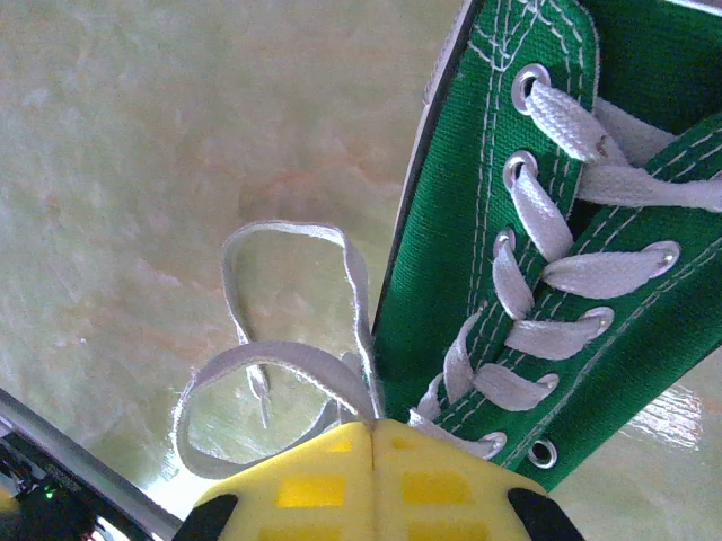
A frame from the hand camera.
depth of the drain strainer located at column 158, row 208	not in view
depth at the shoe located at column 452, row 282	0.116 meters
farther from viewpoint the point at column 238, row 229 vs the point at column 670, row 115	the point at column 238, row 229
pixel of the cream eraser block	no cream eraser block visible
